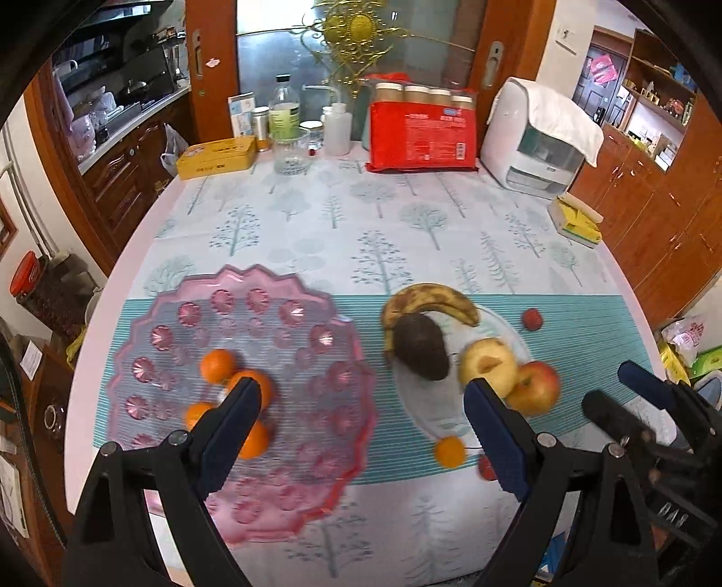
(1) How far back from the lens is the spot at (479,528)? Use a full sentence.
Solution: The spot at (479,528) appears at a camera distance of 0.209 meters.
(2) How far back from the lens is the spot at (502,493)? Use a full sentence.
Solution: The spot at (502,493) appears at a camera distance of 0.231 meters.
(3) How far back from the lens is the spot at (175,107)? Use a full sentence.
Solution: The spot at (175,107) appears at a camera distance of 1.218 meters.
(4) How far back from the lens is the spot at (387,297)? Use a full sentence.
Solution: The spot at (387,297) appears at a camera distance of 0.368 meters.
